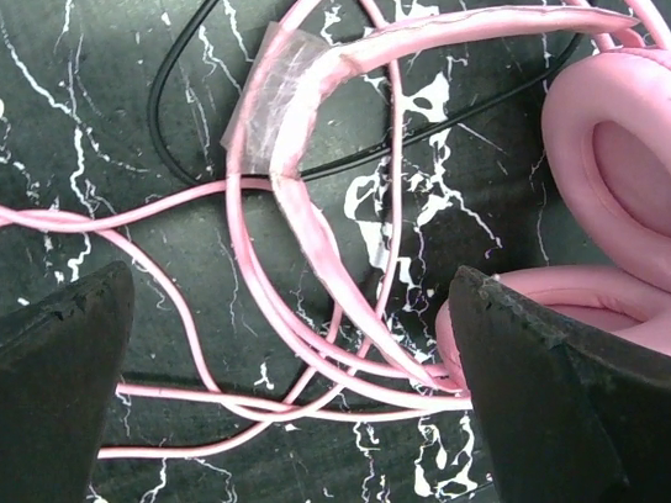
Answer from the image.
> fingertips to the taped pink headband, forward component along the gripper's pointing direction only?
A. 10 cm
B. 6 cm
B. 6 cm
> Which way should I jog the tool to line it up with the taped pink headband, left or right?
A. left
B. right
B. right
